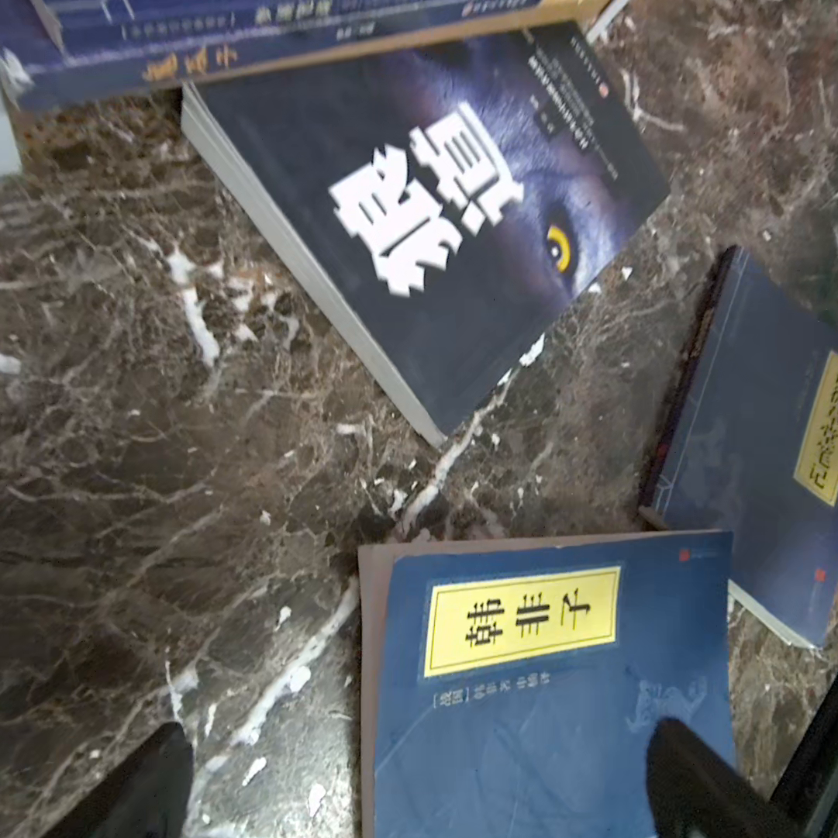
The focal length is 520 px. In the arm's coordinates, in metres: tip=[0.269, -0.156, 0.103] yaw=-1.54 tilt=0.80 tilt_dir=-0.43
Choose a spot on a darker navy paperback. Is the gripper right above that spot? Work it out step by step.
Darker navy paperback: pixel (758, 451)
Where the gripper would land: (294, 672)
Offset right in the picture ≈ 0.256 m
Offset up in the picture ≈ 0.094 m
Picture right, in the arm's axes = (cos(yaw), sin(yaw)) = (cos(-1.54), sin(-1.54)) = (0.031, -1.000)
Picture up, in the arm's axes = (-sin(yaw), cos(yaw)) = (1.000, 0.031)
Move = offset right · picture right + offset up · picture up = 0.256 · (0.031, -1.000) + 0.094 · (1.000, 0.031) = (0.102, -0.253) m
New position = tip + move = (0.269, -0.156) + (0.102, -0.253) = (0.371, -0.409) m
Length of the move = √(0.102² + (-0.253)²) = 0.273 m
Lined up (within 0.02 m)? 0.273 ≥ 0.02, so no
